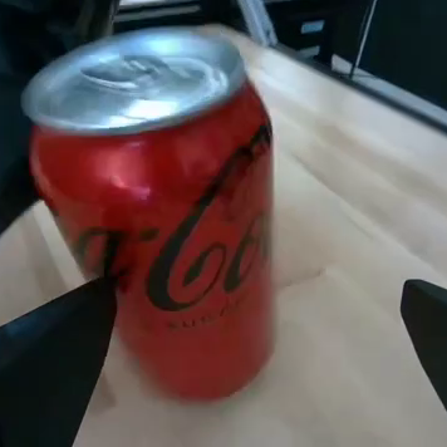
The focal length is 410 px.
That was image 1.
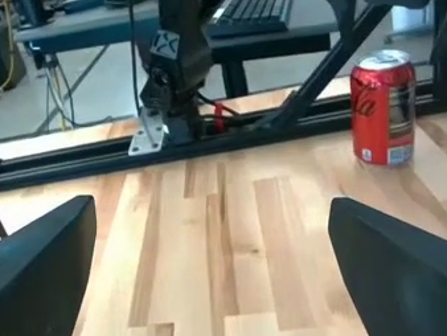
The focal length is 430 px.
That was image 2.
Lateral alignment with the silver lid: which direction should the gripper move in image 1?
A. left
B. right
A

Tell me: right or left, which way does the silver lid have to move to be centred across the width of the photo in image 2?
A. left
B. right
A

